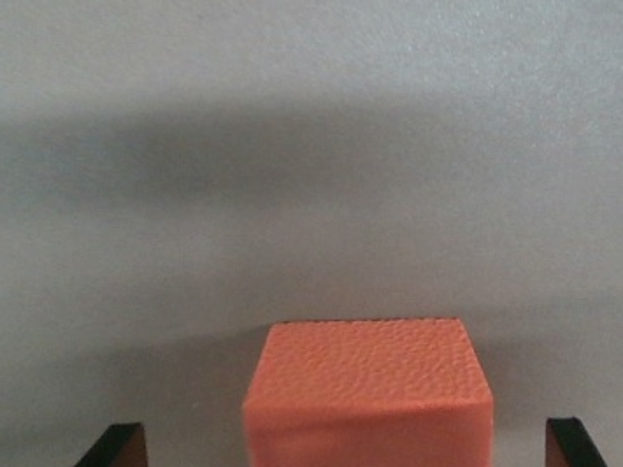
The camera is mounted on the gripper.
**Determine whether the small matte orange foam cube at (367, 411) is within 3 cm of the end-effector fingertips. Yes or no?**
yes

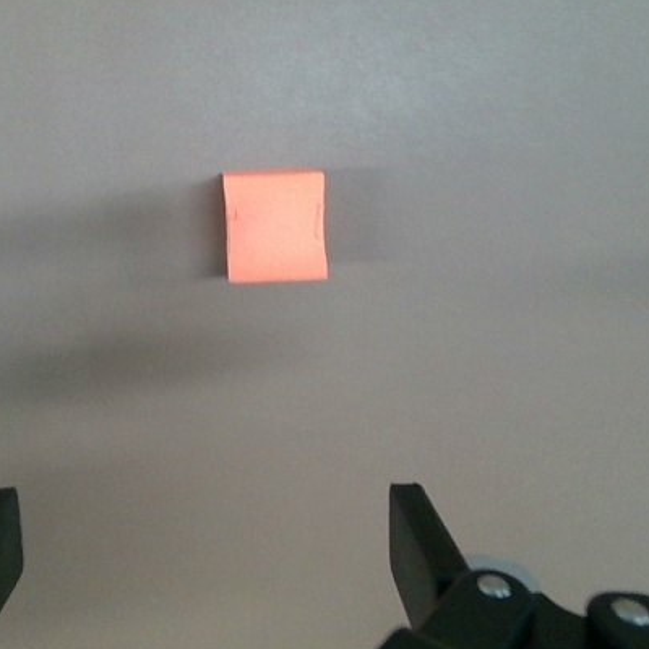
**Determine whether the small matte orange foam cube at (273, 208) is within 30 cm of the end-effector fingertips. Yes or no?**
yes

